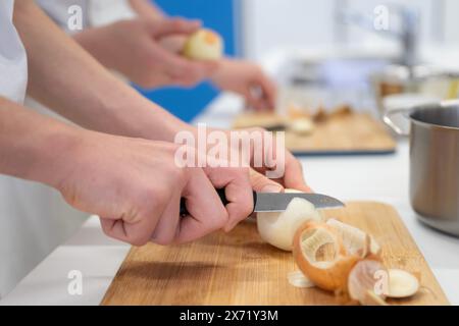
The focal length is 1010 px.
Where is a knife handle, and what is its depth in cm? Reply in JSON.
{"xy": [221, 198], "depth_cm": 110.0}
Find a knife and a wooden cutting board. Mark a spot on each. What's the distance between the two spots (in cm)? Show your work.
Knife: at (276, 201), depth ≈ 114.1 cm
Wooden cutting board: at (258, 266), depth ≈ 110.0 cm
Offset across the image ≈ 7.3 cm
Depth offset = 114.1 - 110.0 = 4.1 cm
Total distance = sqrt(offset across the image^2 + depth offset^2) = sqrt(7.3^2 + 4.1^2) = 8.4 cm
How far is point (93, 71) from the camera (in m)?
1.24
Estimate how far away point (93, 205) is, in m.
0.99
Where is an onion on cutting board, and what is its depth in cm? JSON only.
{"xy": [286, 222], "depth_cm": 112.5}
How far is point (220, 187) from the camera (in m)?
1.10
